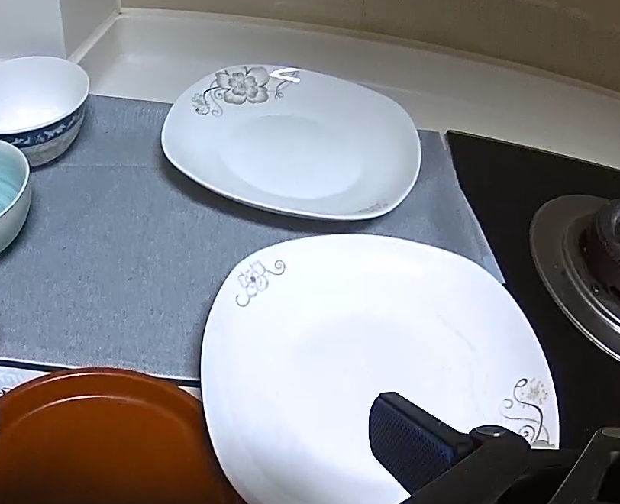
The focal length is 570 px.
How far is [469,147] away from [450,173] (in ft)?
0.24

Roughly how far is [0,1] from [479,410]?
504 mm

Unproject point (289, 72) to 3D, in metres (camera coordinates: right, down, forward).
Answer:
(-0.016, -0.173, 0.536)

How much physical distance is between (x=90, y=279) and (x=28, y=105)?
19.6 cm

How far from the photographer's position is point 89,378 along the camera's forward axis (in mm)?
291

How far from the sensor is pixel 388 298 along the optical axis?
365 millimetres

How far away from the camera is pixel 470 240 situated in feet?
1.40

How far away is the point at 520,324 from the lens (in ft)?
1.14

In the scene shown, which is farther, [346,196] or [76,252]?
[346,196]

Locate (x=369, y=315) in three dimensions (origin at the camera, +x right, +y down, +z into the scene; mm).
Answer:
(38, 39, 358)

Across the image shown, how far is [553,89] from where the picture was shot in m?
0.60

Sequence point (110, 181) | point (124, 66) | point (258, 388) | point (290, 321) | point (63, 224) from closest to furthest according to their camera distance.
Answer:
1. point (258, 388)
2. point (290, 321)
3. point (63, 224)
4. point (110, 181)
5. point (124, 66)

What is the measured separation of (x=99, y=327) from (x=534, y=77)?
0.53 meters

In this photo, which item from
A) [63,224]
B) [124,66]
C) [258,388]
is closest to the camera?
[258,388]

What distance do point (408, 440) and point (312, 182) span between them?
35.8cm

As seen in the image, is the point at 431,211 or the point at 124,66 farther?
the point at 124,66

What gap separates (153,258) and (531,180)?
1.176ft

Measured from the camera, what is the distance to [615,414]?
0.34 metres

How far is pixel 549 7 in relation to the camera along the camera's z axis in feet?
1.80

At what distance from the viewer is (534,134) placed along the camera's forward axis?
59.0 centimetres

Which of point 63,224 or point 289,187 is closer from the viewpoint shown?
point 63,224

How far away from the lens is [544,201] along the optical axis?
1.635 ft

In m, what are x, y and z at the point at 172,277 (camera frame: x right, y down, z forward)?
(-0.090, 0.017, 0.369)
